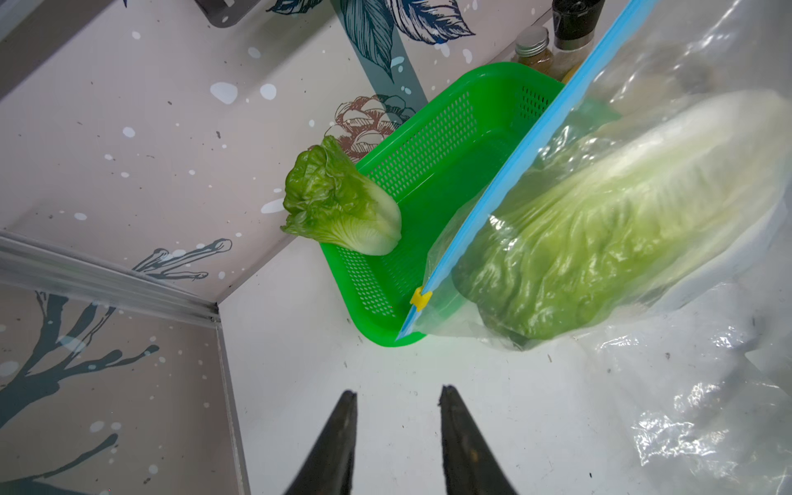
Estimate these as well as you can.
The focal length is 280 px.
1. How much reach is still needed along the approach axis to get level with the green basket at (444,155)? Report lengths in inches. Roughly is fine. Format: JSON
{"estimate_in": 17}
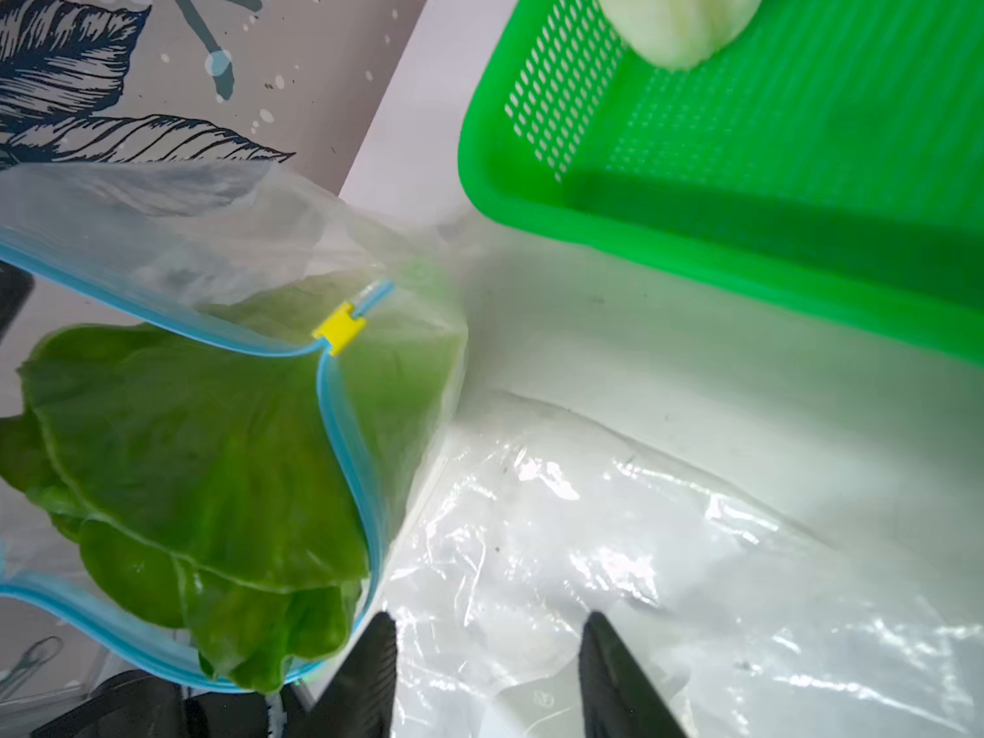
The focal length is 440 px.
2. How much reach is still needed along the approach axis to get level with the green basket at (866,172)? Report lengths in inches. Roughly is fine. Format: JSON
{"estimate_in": 8}
